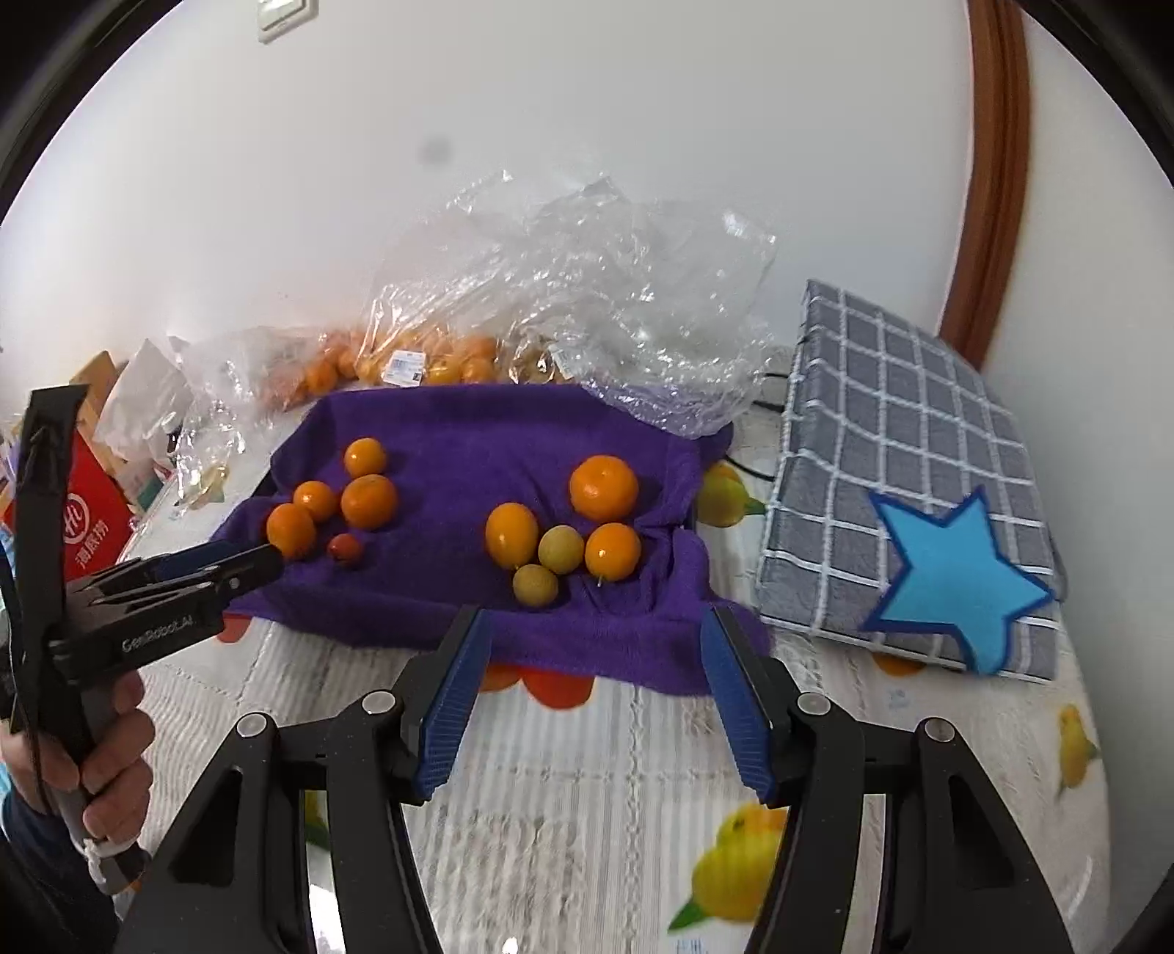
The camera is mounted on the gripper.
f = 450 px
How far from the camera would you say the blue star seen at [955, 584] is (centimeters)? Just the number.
21.6
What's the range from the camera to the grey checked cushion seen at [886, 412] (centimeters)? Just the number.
30.2
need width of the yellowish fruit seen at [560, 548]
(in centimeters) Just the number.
2.7
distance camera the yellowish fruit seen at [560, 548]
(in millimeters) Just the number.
252
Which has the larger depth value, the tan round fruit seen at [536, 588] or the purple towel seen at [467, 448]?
purple towel
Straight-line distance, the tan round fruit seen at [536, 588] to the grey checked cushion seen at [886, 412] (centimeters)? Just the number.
29.5
